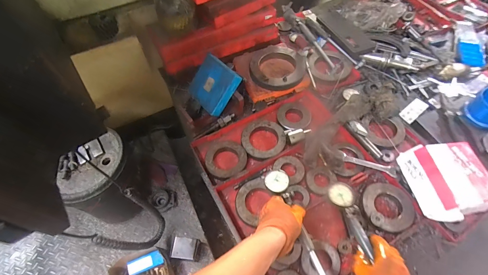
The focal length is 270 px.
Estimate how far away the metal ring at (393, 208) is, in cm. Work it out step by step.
Opposite edges: (363, 207), (414, 207)
True span ≈ 11.9 cm
Apparent span = 414 − 363 = 51 px
Distance from the camera = focal length × true span / apparent span = 270 × 11.9 / 51 = 63.0 cm
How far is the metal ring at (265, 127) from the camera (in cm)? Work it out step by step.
Opposite edges: (240, 139), (286, 139)
True span ≈ 12.4 cm
Apparent span = 286 − 240 = 46 px
Distance from the camera = focal length × true span / apparent span = 270 × 12.4 / 46 = 72.8 cm
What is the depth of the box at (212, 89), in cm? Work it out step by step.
Opposite edges: (227, 65), (201, 106)
True span ≈ 13.6 cm
Apparent span = √((227 − 201)² + (106 − 65)²) = 49 px
Distance from the camera = focal length × true span / apparent span = 270 × 13.6 / 49 = 74.9 cm
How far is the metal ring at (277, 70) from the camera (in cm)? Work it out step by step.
Opposite edges: (249, 68), (306, 68)
True span ≈ 17.9 cm
Apparent span = 306 − 249 = 57 px
Distance from the camera = focal length × true span / apparent span = 270 × 17.9 / 57 = 84.8 cm
